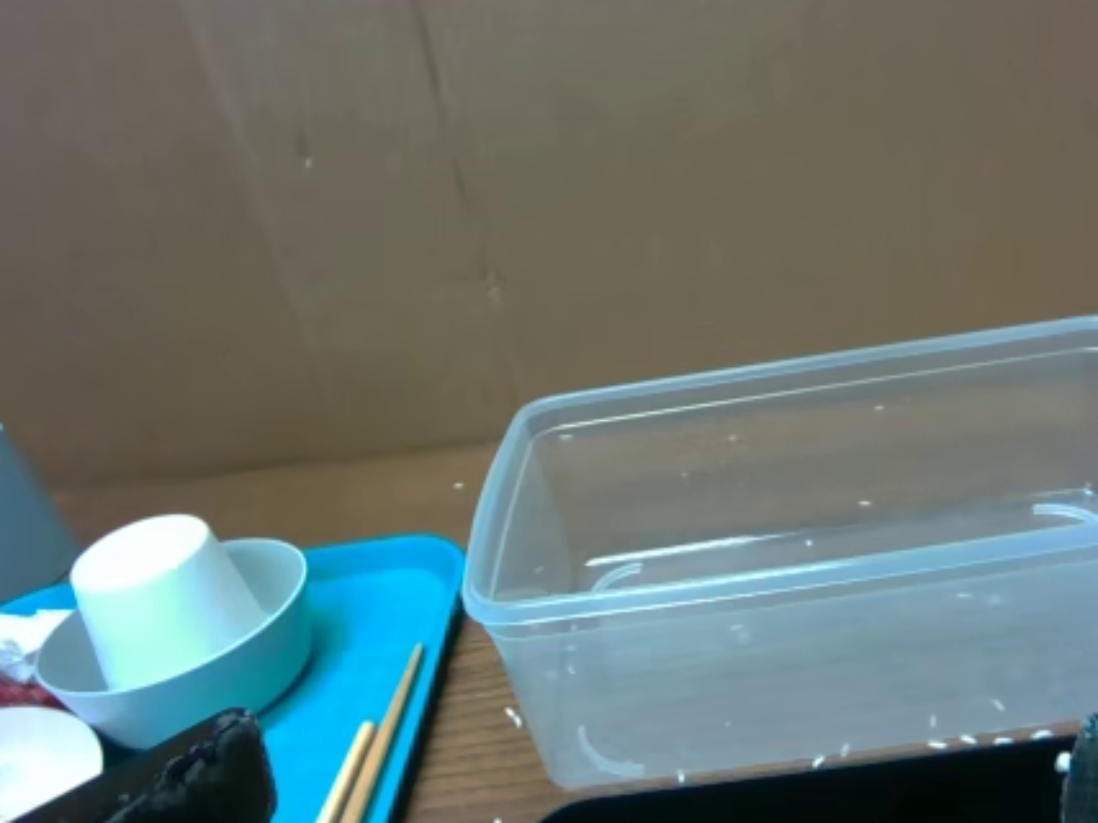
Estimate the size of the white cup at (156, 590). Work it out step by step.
Real size ≈ 7.1 cm
Opposite edges: (125, 528), (193, 664)
Size in the image = √((193 − 125)² + (664 − 528)²) = 152 px
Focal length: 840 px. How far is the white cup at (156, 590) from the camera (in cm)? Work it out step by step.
Depth = focal length × real size / size in the image = 840 × 7.1 / 152 = 39.2 cm
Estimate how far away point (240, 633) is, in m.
0.389
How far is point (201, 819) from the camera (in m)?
0.082
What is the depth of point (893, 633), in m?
0.289
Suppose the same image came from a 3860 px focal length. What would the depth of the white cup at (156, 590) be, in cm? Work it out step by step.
Depth = focal length × real size / size in the image = 3860 × 7.1 / 152 = 180.3 cm
